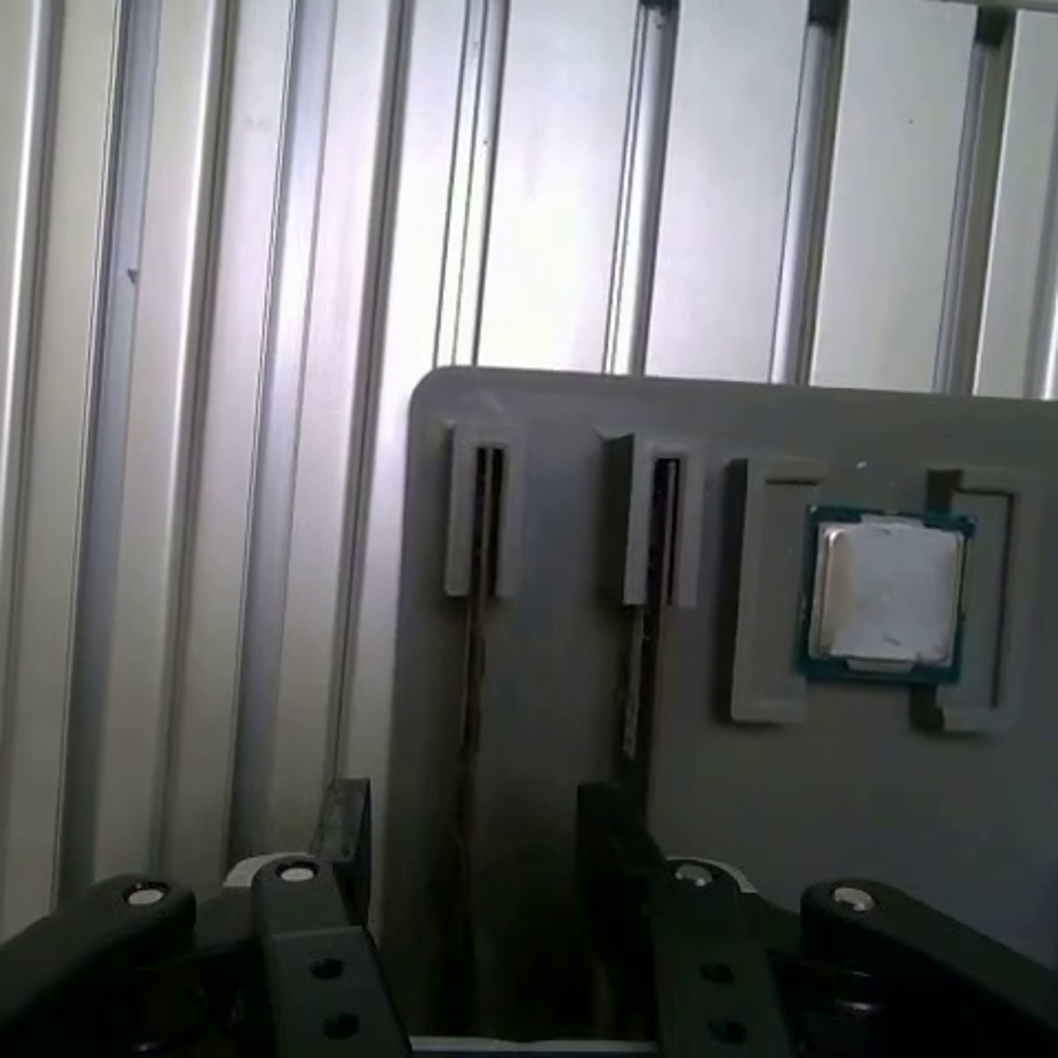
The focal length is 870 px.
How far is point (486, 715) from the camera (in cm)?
19.6
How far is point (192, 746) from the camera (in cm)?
20.1
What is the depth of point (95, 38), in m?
0.194
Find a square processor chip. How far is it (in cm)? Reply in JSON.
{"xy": [884, 574], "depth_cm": 18.4}
